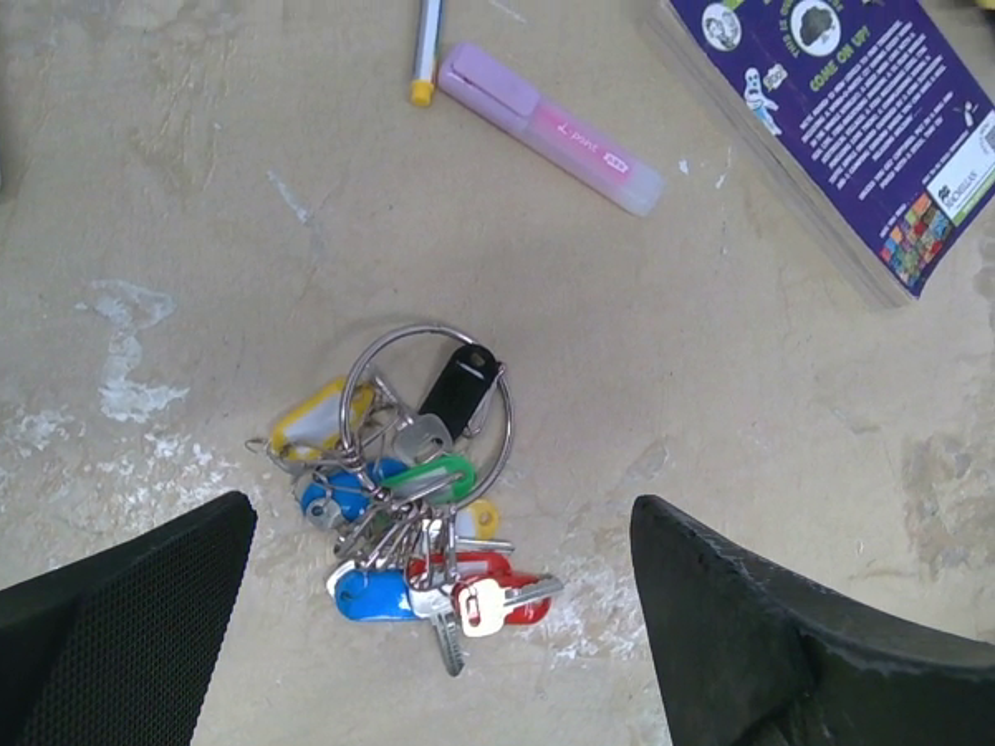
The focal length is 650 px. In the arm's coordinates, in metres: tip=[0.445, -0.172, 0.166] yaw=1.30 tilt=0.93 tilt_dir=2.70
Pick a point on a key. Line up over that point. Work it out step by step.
Key: at (485, 602)
Going straight down, the gripper lands at: (387, 484)
Error right in the picture ~ 0.045 m
Error up in the picture ~ -0.055 m
Picture right, in the arm's axes = (cos(yaw), sin(yaw)) = (cos(1.30), sin(1.30)) = (0.267, 0.964)
Picture up, in the arm's axes = (-sin(yaw), cos(yaw)) = (-0.964, 0.267)
Move = error right * picture right + error up * picture up = 0.045 * (0.267, 0.964) + (-0.055) * (-0.964, 0.267) = (0.065, 0.029) m
Goal = tip + move = (0.445, -0.172) + (0.065, 0.029) = (0.510, -0.143) m
Length of the move = sqrt(0.065**2 + 0.029**2) = 0.071 m
Lined up before moving (within 0.02 m)? 0.071 >= 0.02, so no
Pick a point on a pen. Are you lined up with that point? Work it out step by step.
Pen: at (422, 86)
Going straight down, the gripper lands at: (387, 484)
Error right in the picture ~ 0.013 m
Error up in the picture ~ 0.177 m
Picture right, in the arm's axes = (cos(yaw), sin(yaw)) = (cos(1.30), sin(1.30)) = (0.267, 0.964)
Picture up, in the arm's axes = (-sin(yaw), cos(yaw)) = (-0.964, 0.267)
Move = error right * picture right + error up * picture up = 0.013 * (0.267, 0.964) + 0.177 * (-0.964, 0.267) = (-0.167, 0.060) m
Goal = tip + move = (0.445, -0.172) + (-0.167, 0.060) = (0.278, -0.112) m
Length of the move = sqrt((-0.167)**2 + 0.060**2) = 0.177 m
Lined up (within 0.02 m)? 0.177 >= 0.02, so no
